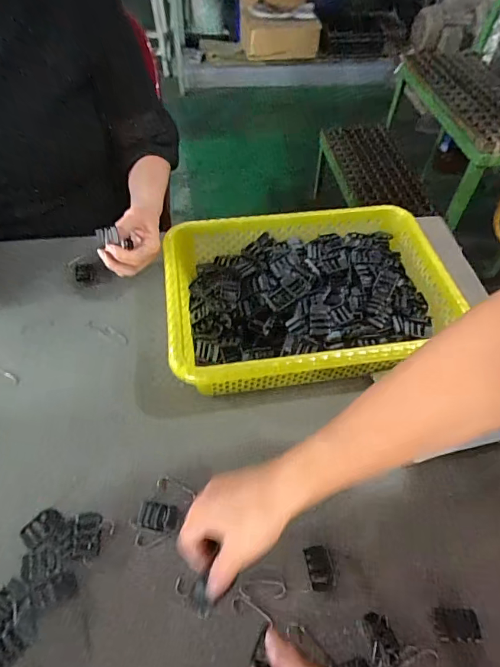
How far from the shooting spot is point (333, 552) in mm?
413

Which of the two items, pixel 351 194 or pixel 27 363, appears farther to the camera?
pixel 351 194

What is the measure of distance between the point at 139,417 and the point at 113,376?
0.074 metres

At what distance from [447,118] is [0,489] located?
1355 mm

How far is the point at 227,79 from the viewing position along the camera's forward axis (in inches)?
96.04

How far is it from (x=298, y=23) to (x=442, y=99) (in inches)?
54.81

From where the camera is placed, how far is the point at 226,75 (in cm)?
242.7

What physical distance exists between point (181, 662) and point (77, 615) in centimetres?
10.3

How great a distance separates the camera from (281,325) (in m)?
0.502

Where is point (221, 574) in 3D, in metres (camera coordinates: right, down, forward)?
(-0.022, 0.186, 0.322)

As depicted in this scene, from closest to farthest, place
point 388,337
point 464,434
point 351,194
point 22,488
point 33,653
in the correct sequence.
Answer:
point 464,434 < point 33,653 < point 22,488 < point 388,337 < point 351,194

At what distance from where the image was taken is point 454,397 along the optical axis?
271 mm

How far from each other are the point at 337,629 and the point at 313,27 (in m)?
2.791

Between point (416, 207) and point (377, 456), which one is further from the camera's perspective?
point (416, 207)

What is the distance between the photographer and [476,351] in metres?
0.257

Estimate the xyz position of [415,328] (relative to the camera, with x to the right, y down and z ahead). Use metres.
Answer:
(0.205, -0.006, 0.517)

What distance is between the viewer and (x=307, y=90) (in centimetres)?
245.6

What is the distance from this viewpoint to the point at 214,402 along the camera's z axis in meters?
0.506

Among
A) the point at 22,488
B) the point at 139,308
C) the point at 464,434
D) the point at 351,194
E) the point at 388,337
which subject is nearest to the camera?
the point at 464,434

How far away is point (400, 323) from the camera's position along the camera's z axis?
514 millimetres

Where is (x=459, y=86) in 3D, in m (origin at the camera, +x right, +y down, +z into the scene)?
(0.652, -0.768, 1.300)

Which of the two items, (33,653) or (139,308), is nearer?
(33,653)

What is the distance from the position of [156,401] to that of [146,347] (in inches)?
3.30
